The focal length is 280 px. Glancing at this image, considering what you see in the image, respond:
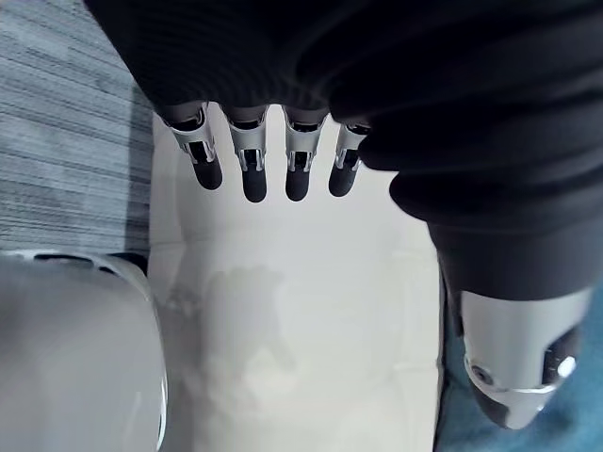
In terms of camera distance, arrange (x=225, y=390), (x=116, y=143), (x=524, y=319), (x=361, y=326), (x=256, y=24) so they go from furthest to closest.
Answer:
(x=116, y=143) → (x=361, y=326) → (x=225, y=390) → (x=524, y=319) → (x=256, y=24)

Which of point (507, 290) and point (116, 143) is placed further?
point (116, 143)

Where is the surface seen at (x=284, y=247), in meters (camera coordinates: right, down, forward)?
(-0.028, 0.014, 0.317)

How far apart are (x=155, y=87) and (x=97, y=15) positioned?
22mm

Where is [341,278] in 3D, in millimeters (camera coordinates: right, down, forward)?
(42, 56, 368)

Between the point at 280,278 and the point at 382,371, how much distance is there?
220 millimetres

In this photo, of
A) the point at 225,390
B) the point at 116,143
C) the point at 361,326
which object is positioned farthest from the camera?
the point at 116,143

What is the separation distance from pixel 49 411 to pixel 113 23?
135 millimetres

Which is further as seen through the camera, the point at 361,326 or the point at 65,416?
the point at 361,326

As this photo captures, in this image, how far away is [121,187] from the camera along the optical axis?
63.4cm

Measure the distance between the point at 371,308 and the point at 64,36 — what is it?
0.81 meters

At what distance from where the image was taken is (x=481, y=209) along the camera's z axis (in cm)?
6.4

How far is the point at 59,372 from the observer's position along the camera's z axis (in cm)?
11.4

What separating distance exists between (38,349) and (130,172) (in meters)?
0.64

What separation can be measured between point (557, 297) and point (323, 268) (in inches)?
10.93

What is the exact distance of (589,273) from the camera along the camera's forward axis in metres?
0.07

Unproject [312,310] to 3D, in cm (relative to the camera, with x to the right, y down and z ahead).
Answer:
(0.4, 8.8, 33.2)

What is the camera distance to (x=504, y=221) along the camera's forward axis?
65 mm

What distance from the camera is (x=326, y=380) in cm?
33.5

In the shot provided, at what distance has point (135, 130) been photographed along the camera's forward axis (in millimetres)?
654

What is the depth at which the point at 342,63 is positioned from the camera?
0.06 m

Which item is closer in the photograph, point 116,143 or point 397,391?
point 397,391

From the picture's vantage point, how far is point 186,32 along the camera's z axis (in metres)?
0.06
